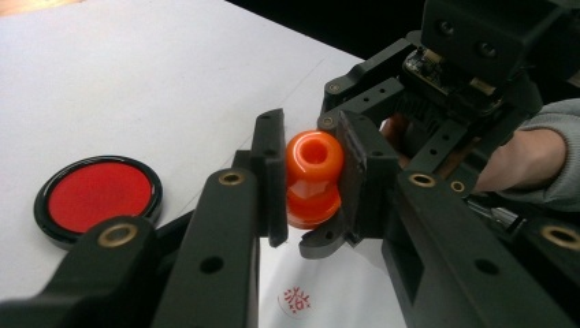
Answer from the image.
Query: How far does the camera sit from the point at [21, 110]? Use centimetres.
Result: 22.9
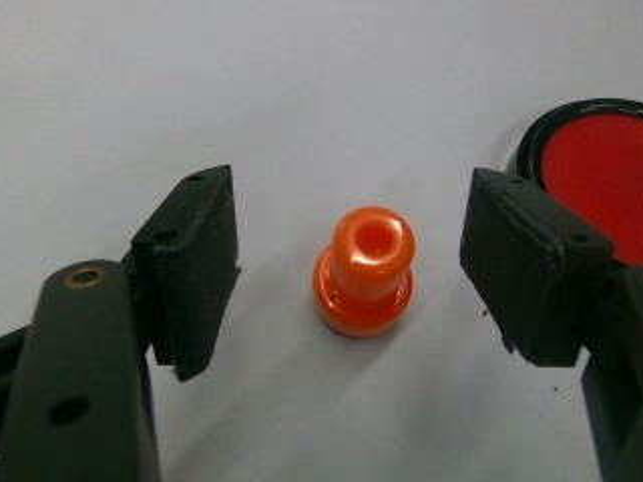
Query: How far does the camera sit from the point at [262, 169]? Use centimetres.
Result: 14.0
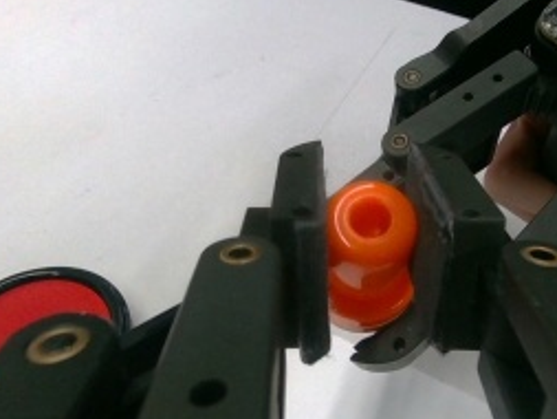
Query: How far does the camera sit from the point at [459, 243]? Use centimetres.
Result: 7.7
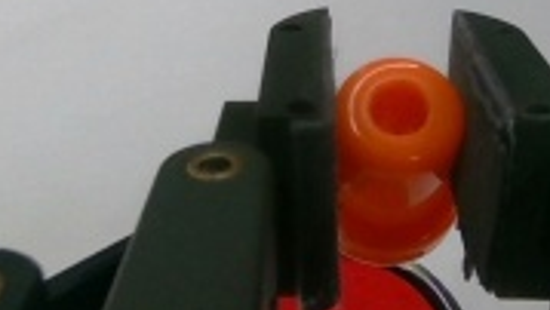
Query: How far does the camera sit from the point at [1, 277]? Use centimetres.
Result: 6.3
